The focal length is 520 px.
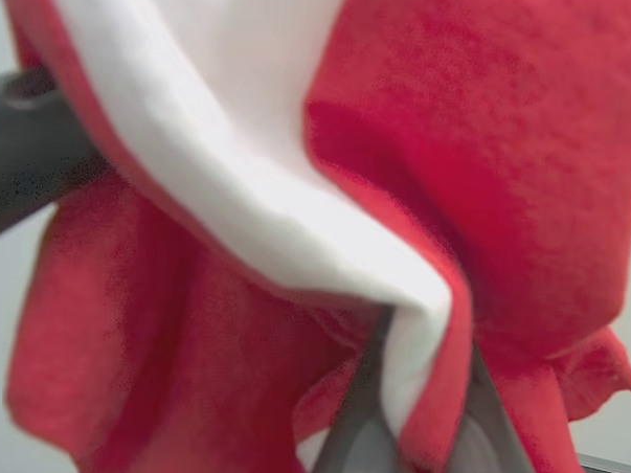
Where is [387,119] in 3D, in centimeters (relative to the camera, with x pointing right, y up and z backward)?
(1.1, 1.7, -7.7)

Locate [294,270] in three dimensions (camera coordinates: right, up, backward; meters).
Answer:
(-0.003, -0.005, -0.074)

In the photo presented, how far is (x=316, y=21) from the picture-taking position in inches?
2.93

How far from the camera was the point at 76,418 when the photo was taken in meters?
0.093

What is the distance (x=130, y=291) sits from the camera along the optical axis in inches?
3.64

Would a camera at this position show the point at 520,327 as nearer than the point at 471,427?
No

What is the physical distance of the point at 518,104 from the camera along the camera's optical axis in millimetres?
72

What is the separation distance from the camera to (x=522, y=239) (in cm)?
7.9

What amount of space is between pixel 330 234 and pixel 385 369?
23mm

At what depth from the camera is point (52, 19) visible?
0.226ft

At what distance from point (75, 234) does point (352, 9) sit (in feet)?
0.181

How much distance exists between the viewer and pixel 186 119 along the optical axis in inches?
2.75

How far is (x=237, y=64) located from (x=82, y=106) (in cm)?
2.1

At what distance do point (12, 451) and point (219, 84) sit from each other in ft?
2.498

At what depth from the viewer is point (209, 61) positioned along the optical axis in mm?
74

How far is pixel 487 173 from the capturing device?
0.250 feet

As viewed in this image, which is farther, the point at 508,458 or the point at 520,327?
the point at 520,327

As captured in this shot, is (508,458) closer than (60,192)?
Yes

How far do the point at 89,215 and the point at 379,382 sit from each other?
0.174 ft

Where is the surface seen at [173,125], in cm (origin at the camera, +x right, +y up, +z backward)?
(-1.8, 1.4, -7.0)
